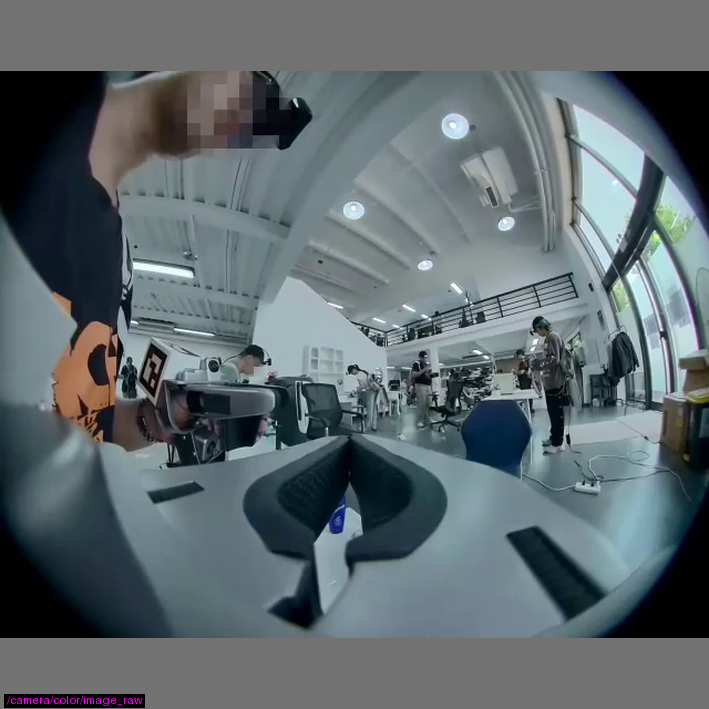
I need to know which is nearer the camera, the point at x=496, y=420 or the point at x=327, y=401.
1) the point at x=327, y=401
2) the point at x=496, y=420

2

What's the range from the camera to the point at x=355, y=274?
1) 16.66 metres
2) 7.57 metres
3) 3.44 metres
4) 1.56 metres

2

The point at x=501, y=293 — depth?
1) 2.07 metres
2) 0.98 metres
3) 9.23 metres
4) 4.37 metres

4

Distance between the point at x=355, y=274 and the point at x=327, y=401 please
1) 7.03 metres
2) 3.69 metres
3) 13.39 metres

1

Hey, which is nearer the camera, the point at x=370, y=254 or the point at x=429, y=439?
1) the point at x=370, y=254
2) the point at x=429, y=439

2

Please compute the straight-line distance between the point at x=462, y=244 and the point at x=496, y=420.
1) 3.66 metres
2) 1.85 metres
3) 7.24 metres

3

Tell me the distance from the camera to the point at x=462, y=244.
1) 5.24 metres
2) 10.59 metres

1

